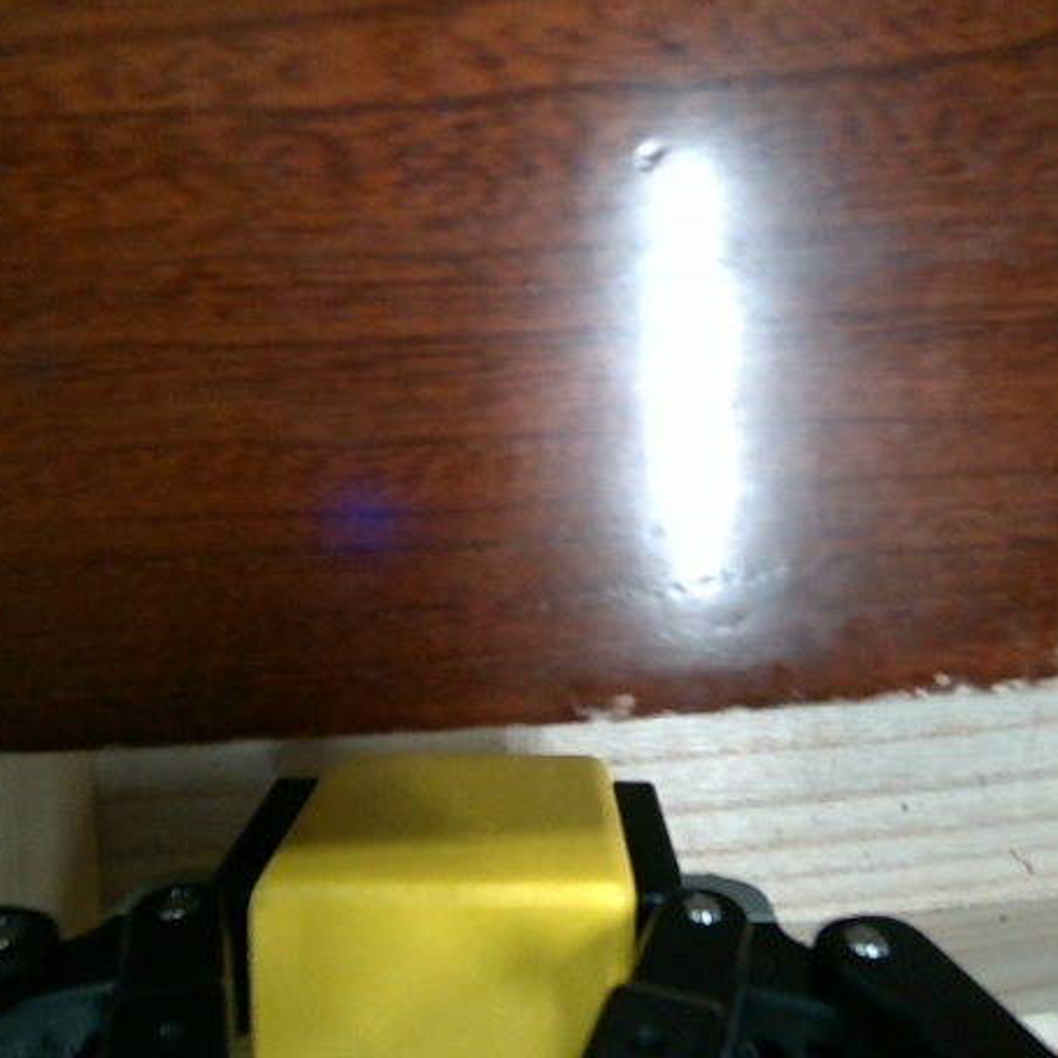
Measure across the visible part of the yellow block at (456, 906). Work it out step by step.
Actual size ≈ 4.7 cm
Endpoints: (252, 906), (633, 906)
Apparent size = 633 - 252 = 381 px
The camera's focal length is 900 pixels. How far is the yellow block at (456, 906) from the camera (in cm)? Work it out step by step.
Depth = focal length × actual size / apparent size = 900 × 4.7 / 381 = 11.1 cm
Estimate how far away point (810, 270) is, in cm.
11.1
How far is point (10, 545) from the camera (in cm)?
10.1
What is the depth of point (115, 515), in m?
0.102
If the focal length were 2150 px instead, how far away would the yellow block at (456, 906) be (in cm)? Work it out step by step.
Depth = focal length × actual size / apparent size = 2150 × 4.7 / 381 = 26.5 cm
